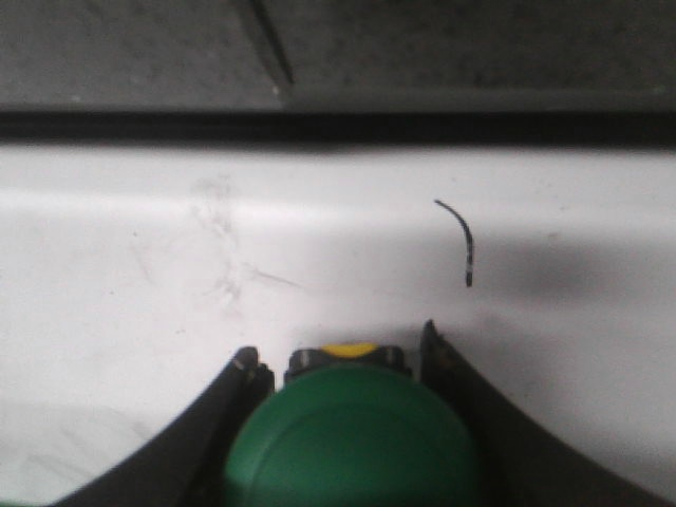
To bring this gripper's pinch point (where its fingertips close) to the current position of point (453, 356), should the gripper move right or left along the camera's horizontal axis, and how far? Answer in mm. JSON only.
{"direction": "right", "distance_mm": 21}

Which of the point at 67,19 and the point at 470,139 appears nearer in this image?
the point at 67,19

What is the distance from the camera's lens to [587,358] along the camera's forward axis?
15.0 centimetres

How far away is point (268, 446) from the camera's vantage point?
0.245 ft

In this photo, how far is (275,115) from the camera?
6.63 inches

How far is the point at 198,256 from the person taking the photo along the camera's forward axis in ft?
0.55

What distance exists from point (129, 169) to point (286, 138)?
5.4 cm

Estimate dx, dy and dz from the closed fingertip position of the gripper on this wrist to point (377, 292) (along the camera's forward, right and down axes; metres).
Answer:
(0.043, 0.010, -0.016)

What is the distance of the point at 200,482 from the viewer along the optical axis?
69mm

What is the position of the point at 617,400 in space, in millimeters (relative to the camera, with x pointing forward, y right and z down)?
(147, 79, 45)

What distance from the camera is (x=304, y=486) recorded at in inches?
2.79

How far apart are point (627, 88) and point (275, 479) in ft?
0.31

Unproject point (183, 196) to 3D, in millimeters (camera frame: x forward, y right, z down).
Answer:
(170, -50, -14)

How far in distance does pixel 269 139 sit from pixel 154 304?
0.212 ft

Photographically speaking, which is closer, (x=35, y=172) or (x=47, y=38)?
(x=47, y=38)

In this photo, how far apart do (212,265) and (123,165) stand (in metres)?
0.05

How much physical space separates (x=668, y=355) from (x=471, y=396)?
0.09 m

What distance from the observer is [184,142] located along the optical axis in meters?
0.17

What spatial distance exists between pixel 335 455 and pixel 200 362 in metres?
0.10

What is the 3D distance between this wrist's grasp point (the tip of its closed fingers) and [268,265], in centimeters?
5.8

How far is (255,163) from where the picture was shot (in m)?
0.17

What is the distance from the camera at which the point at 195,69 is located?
99 millimetres

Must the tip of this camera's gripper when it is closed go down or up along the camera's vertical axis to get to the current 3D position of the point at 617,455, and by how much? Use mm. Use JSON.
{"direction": "down", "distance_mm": 27}

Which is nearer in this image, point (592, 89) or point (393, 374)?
point (393, 374)

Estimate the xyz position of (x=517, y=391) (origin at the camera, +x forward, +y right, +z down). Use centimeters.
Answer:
(15.1, 5.3, 4.3)

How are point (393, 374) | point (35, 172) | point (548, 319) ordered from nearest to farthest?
point (393, 374) → point (548, 319) → point (35, 172)

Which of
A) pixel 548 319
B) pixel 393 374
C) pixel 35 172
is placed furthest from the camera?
pixel 35 172
